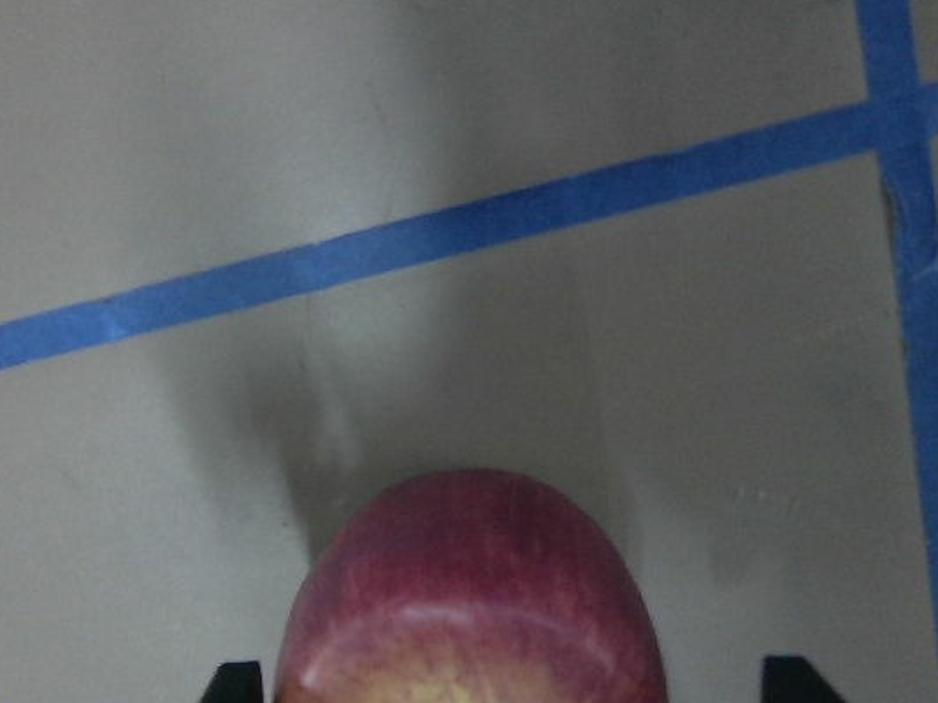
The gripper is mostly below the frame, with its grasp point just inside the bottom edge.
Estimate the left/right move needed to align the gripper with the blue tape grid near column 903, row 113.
Right: 3.1 in.
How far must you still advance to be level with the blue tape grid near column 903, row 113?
0.5 in.
